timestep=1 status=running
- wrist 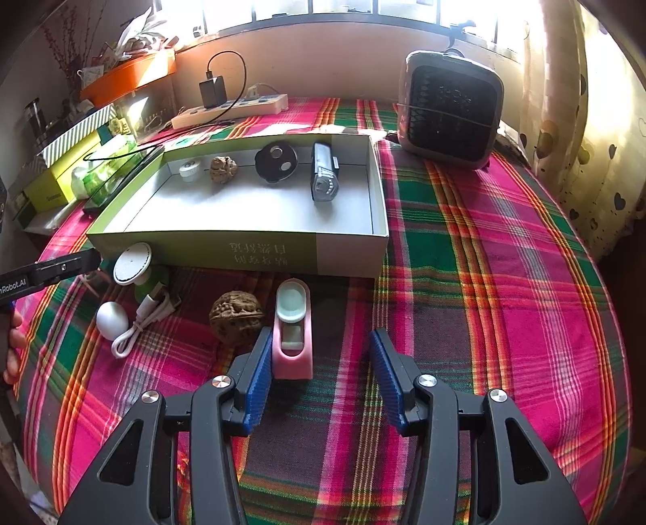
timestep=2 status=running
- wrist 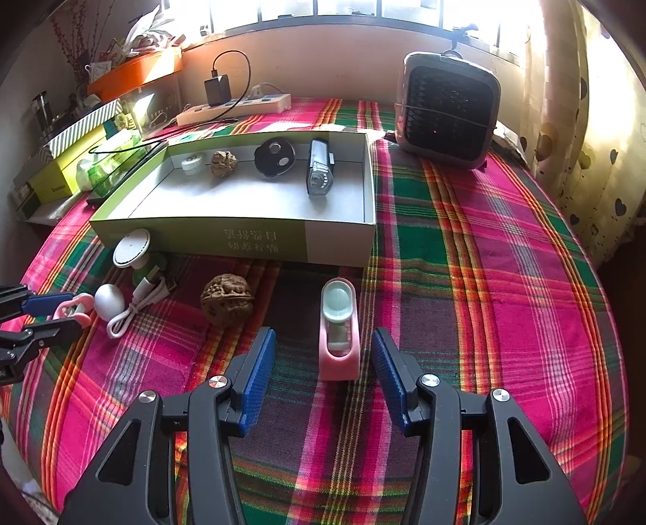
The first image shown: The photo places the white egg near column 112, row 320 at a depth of 11.5 centimeters.
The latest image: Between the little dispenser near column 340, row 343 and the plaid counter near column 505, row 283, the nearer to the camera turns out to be the little dispenser.
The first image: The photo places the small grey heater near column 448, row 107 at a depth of 19.2 centimeters.
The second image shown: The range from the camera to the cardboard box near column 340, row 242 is 13.9 centimeters.
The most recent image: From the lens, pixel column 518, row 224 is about 18.8 centimeters away.
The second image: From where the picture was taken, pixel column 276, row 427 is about 9.9 centimeters away.
